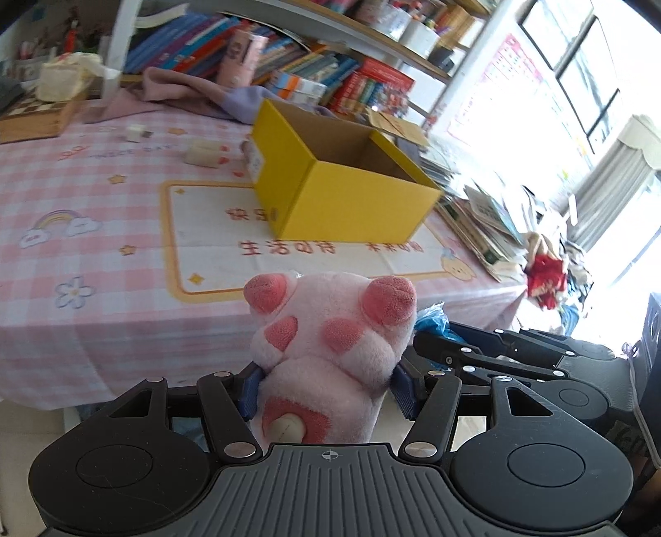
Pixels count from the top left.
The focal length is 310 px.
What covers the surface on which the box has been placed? The surface is covered by a pink and white checked tablecloth with printed decorations.
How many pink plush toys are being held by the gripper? One plush toy.
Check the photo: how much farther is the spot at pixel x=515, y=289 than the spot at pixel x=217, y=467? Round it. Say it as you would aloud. sixty-one centimetres
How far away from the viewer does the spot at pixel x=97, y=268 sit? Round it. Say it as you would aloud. twenty-four centimetres
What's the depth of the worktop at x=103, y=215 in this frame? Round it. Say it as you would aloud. twenty-eight centimetres
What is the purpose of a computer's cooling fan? A cooling fan moves air through a computer to carry heat away from its components.
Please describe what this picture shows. A black robotic gripper holds a pink plush toy in front of a table bearing an open yellow box, with shelves of books and a bright window in the background.
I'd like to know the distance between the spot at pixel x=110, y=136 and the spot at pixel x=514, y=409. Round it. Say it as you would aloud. sixty-one centimetres
